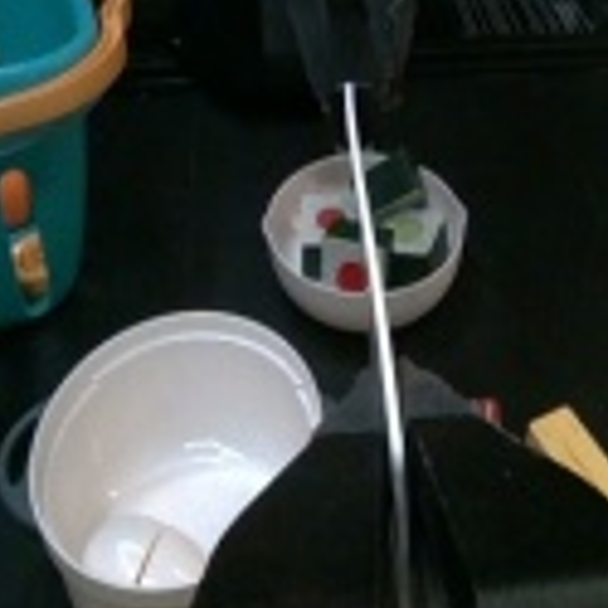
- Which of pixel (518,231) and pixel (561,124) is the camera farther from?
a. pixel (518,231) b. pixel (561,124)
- b. pixel (561,124)
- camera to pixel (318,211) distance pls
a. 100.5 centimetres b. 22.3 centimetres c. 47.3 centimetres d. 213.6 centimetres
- c. 47.3 centimetres
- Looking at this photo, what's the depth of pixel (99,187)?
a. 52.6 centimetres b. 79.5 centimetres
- a. 52.6 centimetres
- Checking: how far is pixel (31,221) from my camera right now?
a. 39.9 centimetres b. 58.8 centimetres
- a. 39.9 centimetres
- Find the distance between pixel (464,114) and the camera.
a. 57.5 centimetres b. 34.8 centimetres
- a. 57.5 centimetres
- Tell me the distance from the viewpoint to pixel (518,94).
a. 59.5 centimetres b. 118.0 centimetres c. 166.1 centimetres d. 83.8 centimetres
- a. 59.5 centimetres
